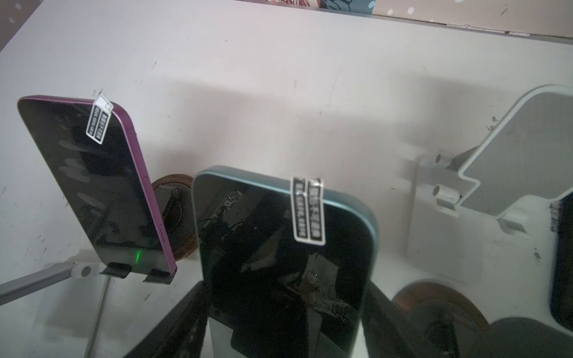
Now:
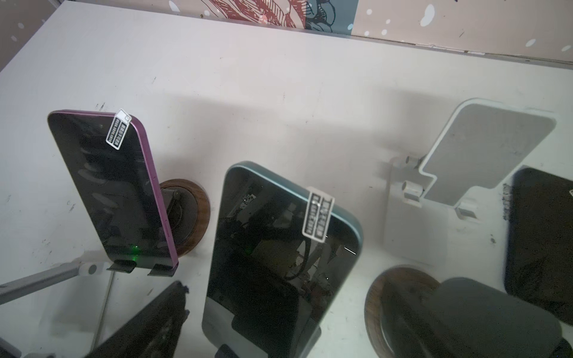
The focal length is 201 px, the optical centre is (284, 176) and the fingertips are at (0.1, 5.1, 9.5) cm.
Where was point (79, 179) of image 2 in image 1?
[60, 176]
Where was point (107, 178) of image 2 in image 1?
[91, 176]
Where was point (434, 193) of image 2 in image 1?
[475, 201]
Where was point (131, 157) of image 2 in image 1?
[116, 153]
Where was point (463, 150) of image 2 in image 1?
[521, 151]
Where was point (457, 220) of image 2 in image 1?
[499, 233]
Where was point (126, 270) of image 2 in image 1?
[121, 275]
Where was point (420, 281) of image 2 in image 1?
[450, 299]
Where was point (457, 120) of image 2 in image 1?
[520, 113]
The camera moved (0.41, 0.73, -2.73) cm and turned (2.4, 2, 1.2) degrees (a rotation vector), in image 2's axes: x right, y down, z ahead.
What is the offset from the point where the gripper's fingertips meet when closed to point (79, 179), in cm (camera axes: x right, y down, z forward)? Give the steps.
In image 1: (60, 176)
Lens distortion: small
Corrected for the turn = (60, 176) rotated by (-2.4, -2, -1.2) degrees = (43, 190)
Disparity in x = 43 - 79 = -36 px
Pixels from centre = 43 - 284 = -241 px
Depth = (focal length · move right - pixels from centre · move ahead) / disparity = (201 · 0.41 - (-241) · (-2.73)) / (-36) = (82.41 - 657.93) / (-36) = -575.52 / (-36) = 16.0 cm
Right of the camera = (x - centre x) · depth / focal length = (79 - 284) · 16.0 / 201 = -16.3 cm
Down from the camera = (y - centre y) · depth / focal length = (179 - 176) · 16.0 / 201 = 0.2 cm
From the fingertips = (right, down, depth) - fingertips = (-16.3, 0.2, 16.0) - (0.1, 5.1, 9.5) = (-16.4, -4.9, 6.5) cm
Would the fingertips close on that exact spot? no
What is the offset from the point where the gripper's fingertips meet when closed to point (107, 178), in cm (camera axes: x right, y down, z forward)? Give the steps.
In image 1: (91, 176)
Lens distortion: small
Corrected for the turn = (91, 176) rotated by (-2.4, -2, -1.2) degrees = (77, 189)
Disparity in x = 77 - 107 = -30 px
Pixels from centre = 77 - 284 = -207 px
Depth = (focal length · move right - pixels from centre · move ahead) / disparity = (201 · 0.41 - (-207) · (-2.73)) / (-30) = (82.41 - 565.11) / (-30) = -482.7 / (-30) = 16.1 cm
Right of the camera = (x - centre x) · depth / focal length = (107 - 284) · 16.1 / 201 = -14.2 cm
Down from the camera = (y - centre y) · depth / focal length = (178 - 176) · 16.1 / 201 = 0.2 cm
From the fingertips = (right, down, depth) - fingertips = (-14.2, 0.2, 16.1) - (0.1, 5.1, 9.5) = (-14.3, -4.9, 6.6) cm
Would the fingertips close on that exact spot? no
